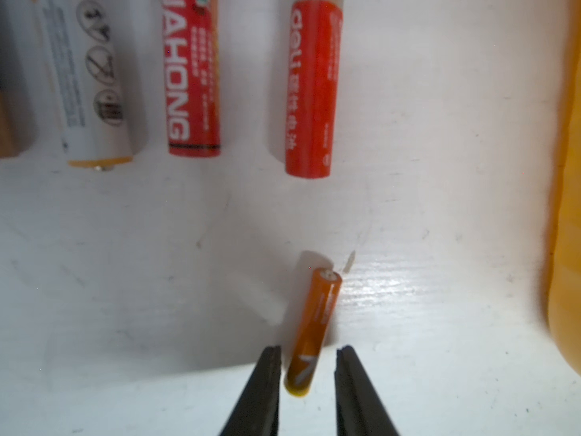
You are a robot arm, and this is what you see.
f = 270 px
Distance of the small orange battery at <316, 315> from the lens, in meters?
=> 0.09 m
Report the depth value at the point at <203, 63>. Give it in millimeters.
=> 64 mm
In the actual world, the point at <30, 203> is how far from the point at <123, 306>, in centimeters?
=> 4 cm
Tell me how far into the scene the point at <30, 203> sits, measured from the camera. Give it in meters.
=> 0.08 m
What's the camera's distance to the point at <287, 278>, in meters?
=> 0.09 m
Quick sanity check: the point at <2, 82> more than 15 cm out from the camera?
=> no
